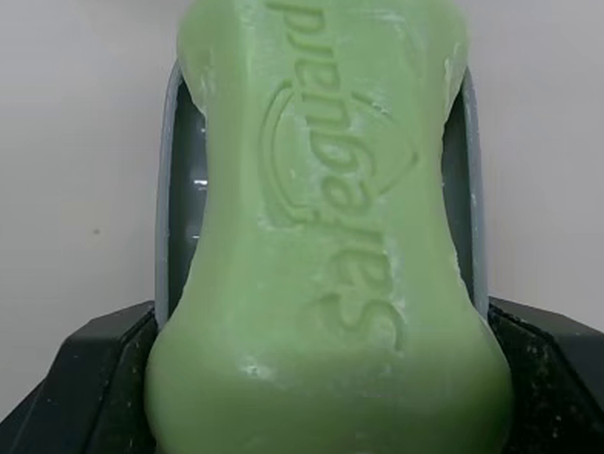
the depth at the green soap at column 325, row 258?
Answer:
About 7.5 cm from the camera.
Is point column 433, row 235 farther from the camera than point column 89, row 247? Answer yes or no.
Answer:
no
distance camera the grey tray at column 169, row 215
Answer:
9.6 cm.
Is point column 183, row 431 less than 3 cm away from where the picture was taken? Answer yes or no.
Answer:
no
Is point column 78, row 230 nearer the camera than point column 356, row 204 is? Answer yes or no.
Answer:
no
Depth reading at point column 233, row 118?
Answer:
Approximately 8.7 cm.
